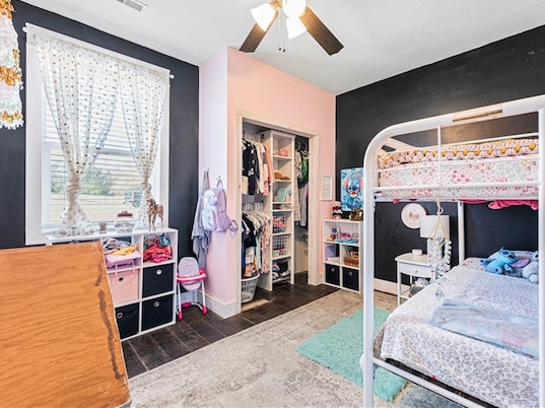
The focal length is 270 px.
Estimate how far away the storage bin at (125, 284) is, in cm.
227.5
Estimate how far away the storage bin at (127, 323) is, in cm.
227.7
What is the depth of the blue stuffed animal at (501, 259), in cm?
223.8
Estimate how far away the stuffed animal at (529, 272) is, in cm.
206.2
